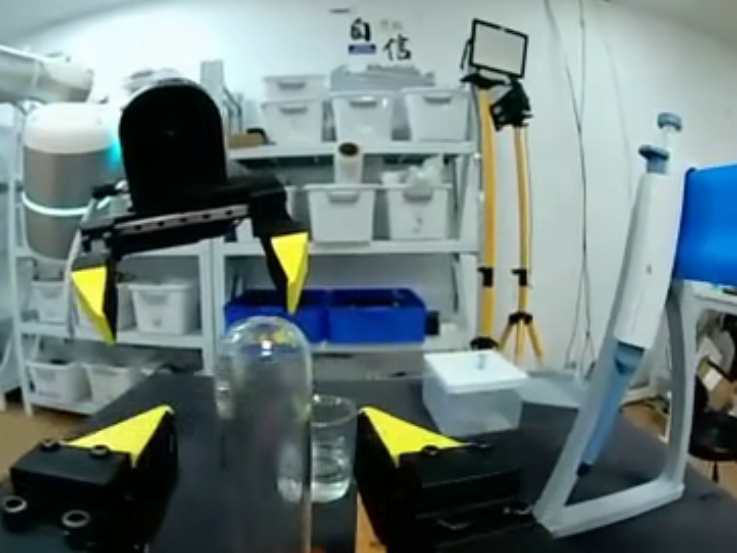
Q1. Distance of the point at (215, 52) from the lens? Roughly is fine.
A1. Estimated at 7 ft.

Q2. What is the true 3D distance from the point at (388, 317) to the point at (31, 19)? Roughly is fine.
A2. Best guess: 10 ft.

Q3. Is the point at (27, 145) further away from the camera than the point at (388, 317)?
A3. No

